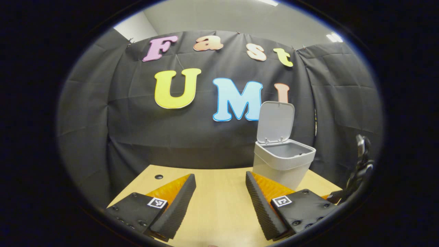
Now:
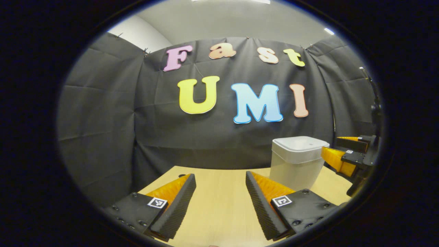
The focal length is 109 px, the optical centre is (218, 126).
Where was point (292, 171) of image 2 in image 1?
[278, 177]
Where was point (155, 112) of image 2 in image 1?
[129, 106]
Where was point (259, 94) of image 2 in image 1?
[242, 91]
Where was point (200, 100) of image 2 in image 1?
[177, 93]
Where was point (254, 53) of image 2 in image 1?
[242, 49]
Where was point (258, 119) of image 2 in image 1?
[239, 117]
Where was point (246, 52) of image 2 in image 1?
[234, 46]
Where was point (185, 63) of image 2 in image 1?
[166, 54]
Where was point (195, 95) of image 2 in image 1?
[172, 88]
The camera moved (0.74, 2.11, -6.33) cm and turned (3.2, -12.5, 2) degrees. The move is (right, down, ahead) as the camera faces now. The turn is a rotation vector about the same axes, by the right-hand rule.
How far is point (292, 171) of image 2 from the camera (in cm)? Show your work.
Match in image 1: (278, 177)
Lens distortion: too large to triangulate
Depth by eye ≈ 30.8 cm
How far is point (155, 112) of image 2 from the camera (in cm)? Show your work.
Match in image 1: (129, 106)
Lens distortion: too large to triangulate
Depth by eye ≈ 84.8 cm
